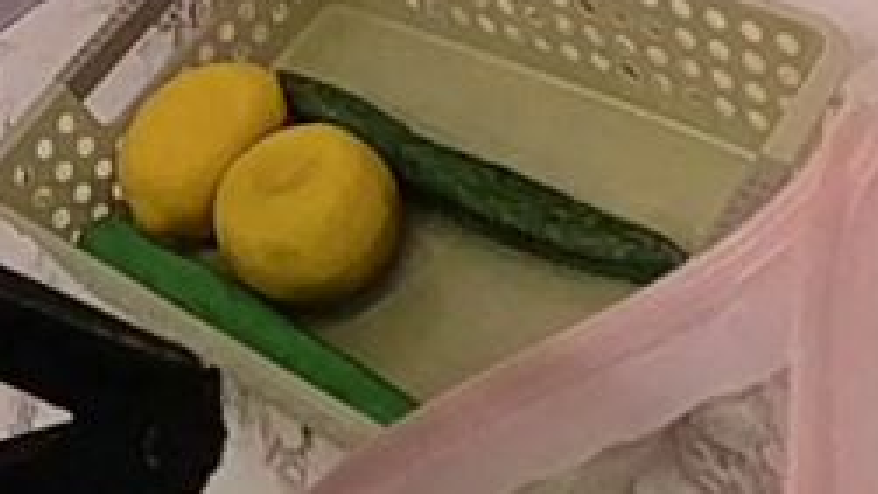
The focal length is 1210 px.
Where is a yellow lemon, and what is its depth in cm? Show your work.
Pixel: (215, 110)
Endpoints: (140, 223), (245, 65)
Size in pixels = √((245 − 140)² + (223 − 65)²) = 190 px
True size ≈ 8.3 cm
Distance = focal length × true size / size in pixels = 1210 × 8.3 / 190 = 52.9 cm
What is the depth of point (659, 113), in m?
0.48
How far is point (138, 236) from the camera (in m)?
0.52
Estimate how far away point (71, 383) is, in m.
0.13
